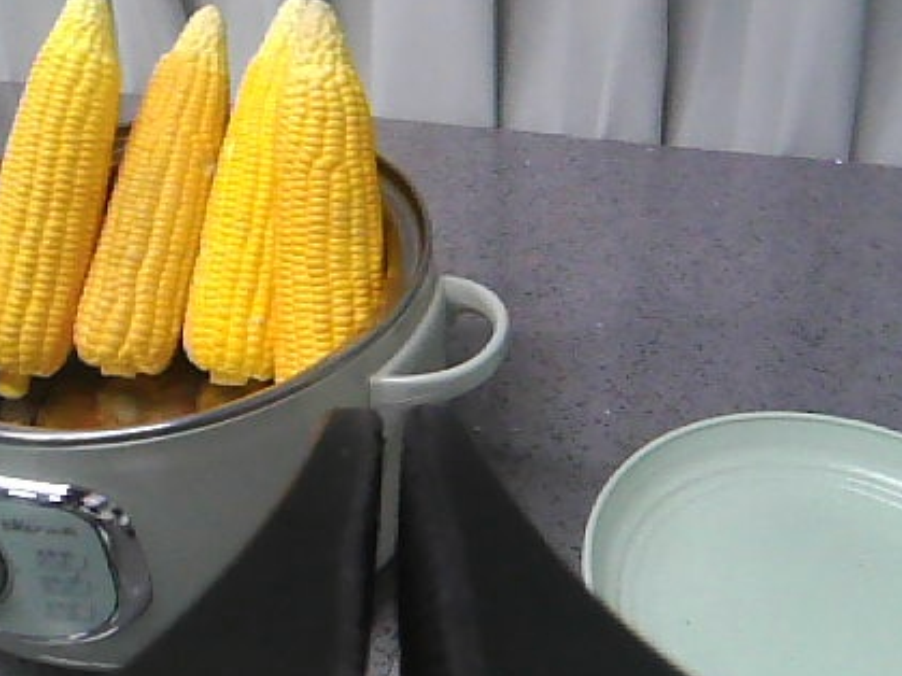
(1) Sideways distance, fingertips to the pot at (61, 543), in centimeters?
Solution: 10.5 centimeters left
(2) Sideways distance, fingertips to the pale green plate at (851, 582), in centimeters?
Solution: 18.7 centimeters right
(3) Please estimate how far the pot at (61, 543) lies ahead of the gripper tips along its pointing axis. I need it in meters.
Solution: about 0.186 meters
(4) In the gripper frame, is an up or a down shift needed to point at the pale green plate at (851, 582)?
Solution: down
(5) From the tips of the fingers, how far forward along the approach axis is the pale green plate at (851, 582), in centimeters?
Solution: about 24.8 centimeters
